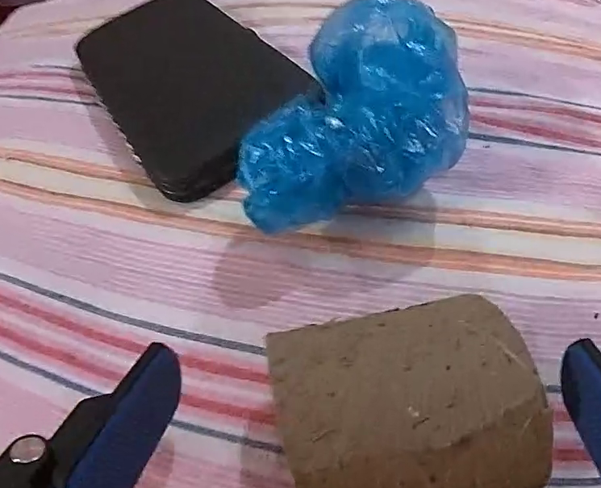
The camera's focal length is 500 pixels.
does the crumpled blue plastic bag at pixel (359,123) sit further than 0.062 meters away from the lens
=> yes
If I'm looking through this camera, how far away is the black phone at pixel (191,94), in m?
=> 0.207 meters
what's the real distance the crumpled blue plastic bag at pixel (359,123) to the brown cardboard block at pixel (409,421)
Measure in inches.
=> 3.5 inches
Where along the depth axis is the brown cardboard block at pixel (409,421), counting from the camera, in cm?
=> 9.1 centimeters
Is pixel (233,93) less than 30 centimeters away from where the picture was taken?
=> yes
